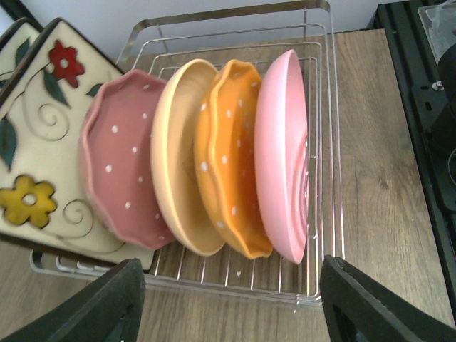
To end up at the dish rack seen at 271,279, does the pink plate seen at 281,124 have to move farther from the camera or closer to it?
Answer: Farther.
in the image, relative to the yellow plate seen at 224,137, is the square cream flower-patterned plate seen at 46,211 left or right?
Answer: Left.
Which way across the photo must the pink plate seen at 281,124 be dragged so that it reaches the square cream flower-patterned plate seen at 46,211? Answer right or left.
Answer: Left.
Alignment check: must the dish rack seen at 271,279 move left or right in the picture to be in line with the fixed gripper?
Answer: Left.
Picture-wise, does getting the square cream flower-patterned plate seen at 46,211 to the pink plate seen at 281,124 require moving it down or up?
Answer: Up.
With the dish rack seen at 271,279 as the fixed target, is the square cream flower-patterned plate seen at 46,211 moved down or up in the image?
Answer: Down.
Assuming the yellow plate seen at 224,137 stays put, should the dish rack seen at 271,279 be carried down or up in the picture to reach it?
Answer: Up.
